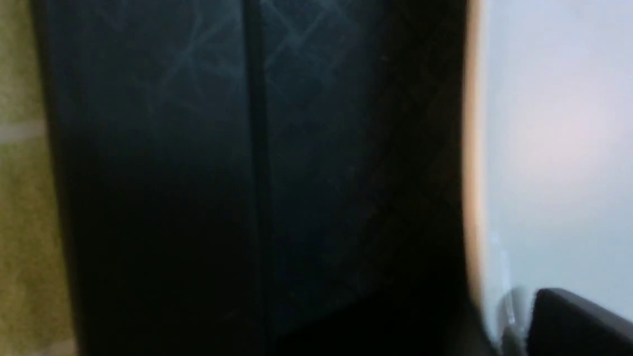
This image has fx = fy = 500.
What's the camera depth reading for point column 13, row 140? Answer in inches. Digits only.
2.9
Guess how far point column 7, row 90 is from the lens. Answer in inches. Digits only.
2.8
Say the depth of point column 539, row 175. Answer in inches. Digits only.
4.9
